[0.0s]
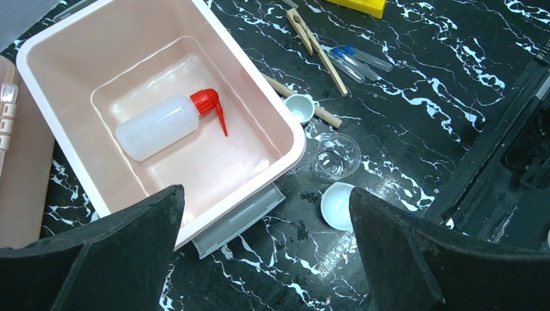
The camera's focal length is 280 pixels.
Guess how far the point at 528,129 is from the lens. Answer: 0.429 meters
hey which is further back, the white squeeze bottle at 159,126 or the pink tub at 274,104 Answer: The white squeeze bottle
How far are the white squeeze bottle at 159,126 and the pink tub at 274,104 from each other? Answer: 0.184 meters
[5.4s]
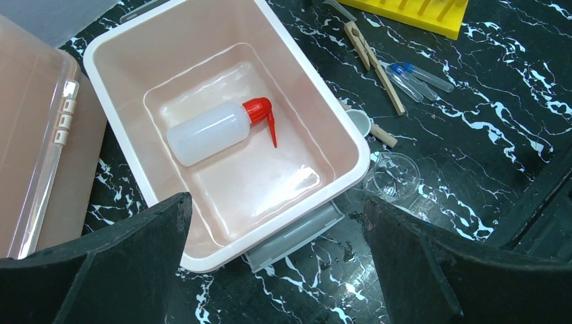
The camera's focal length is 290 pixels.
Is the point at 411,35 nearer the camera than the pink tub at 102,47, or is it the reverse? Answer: The pink tub at 102,47
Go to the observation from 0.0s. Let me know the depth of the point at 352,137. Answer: 0.433 meters
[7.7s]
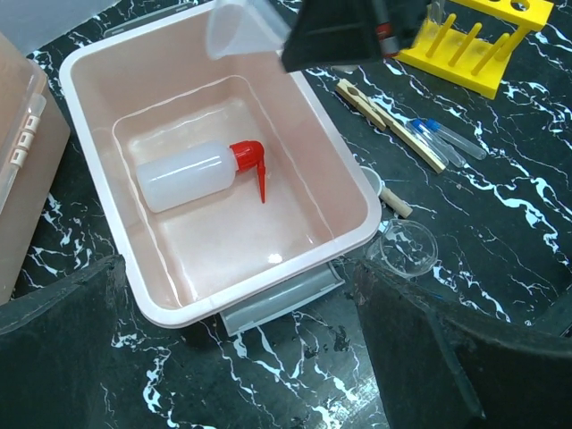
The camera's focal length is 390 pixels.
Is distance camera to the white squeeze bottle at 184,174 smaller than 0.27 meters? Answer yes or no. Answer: No
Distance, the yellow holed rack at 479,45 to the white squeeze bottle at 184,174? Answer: 0.449 meters
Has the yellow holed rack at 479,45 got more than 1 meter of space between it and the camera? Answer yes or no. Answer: No
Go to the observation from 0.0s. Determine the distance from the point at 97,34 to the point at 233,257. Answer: 0.341 meters
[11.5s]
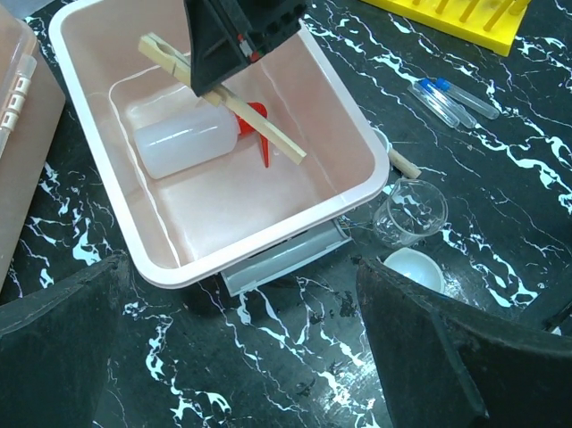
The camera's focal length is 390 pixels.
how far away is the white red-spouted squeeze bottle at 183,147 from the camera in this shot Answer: 0.411 meters
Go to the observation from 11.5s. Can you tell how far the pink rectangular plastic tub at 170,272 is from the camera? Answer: 0.274 meters
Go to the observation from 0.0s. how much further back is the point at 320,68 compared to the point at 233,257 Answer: 0.066 meters
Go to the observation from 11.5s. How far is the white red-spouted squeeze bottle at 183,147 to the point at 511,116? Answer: 0.400 meters
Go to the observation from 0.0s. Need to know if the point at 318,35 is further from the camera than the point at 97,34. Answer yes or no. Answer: Yes
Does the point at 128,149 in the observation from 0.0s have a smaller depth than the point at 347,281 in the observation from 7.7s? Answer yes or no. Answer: Yes
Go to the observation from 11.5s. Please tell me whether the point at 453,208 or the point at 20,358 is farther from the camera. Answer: The point at 453,208
